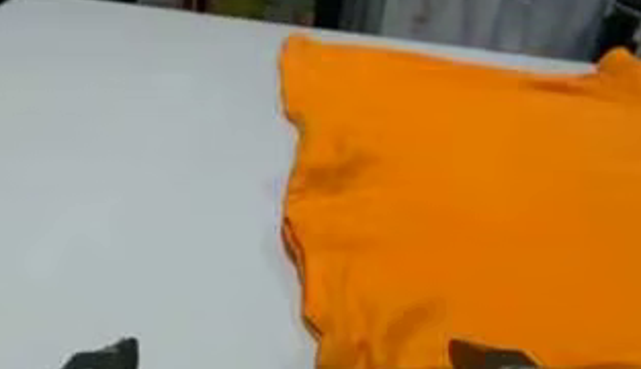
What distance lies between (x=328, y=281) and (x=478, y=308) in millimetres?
67

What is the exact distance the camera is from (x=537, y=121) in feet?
1.75

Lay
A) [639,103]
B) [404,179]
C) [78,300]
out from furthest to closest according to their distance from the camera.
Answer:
[639,103] → [404,179] → [78,300]

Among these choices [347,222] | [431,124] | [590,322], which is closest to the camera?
[590,322]

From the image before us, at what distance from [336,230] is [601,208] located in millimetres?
176

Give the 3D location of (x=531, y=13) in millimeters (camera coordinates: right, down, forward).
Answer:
(646, -527, 2142)

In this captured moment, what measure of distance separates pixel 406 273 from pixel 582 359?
0.270ft

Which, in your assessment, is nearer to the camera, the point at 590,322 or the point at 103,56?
the point at 590,322

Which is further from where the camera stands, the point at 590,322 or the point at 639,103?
the point at 639,103

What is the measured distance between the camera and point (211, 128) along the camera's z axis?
446mm

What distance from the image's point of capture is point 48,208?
327mm

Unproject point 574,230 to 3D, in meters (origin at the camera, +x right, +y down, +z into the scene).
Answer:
(0.141, 0.026, 0.388)

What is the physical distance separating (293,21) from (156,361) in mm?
1786

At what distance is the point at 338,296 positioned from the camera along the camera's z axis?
11.61 inches

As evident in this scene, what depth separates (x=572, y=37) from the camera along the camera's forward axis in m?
2.19

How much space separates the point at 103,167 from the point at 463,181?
21.6 cm

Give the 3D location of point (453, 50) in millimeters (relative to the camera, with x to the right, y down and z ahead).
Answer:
(135, -138, 710)

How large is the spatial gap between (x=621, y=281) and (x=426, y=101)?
0.770 ft

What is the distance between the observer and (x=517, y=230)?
0.38 m

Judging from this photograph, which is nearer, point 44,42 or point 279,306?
point 279,306

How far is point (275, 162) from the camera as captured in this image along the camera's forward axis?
0.41m

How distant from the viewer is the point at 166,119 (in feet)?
1.46

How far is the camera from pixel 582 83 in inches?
25.23
